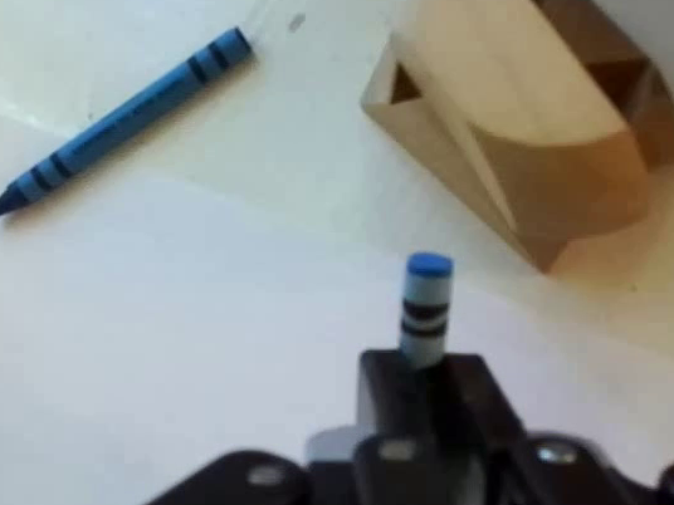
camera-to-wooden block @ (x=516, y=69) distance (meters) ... 0.18
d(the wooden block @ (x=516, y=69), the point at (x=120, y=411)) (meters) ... 0.12
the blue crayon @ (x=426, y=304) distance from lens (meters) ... 0.16
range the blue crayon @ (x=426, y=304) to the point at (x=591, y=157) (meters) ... 0.04
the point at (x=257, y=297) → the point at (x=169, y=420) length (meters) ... 0.04
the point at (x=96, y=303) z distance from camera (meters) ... 0.24
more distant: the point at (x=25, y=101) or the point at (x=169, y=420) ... point at (x=25, y=101)
